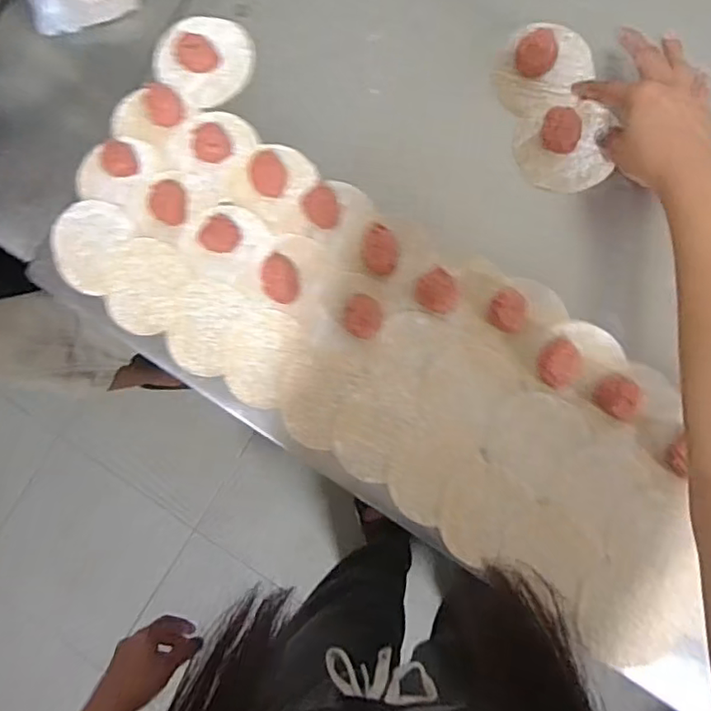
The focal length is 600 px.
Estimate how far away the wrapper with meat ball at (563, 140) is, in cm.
51.1
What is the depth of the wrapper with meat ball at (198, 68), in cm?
54.8
